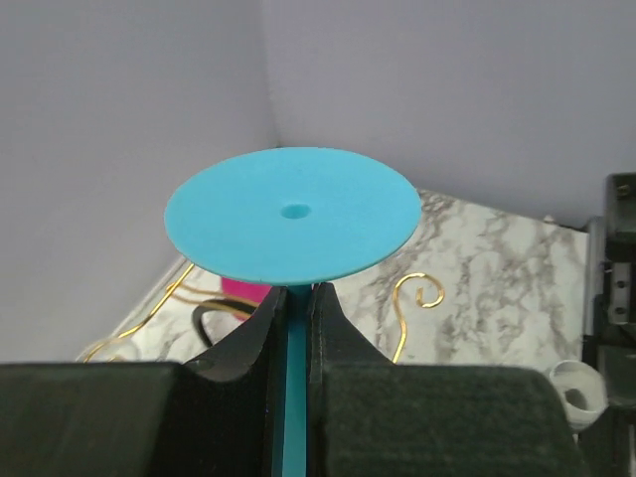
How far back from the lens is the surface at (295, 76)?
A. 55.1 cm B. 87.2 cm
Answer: B. 87.2 cm
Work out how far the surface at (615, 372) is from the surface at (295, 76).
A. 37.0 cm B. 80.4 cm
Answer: B. 80.4 cm
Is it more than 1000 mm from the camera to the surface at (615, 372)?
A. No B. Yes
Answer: A. No
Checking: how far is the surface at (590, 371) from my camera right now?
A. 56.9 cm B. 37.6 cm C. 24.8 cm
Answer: A. 56.9 cm
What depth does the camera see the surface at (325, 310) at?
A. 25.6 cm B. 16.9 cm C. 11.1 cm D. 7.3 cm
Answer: C. 11.1 cm
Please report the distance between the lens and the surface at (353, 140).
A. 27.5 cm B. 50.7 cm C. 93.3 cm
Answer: C. 93.3 cm
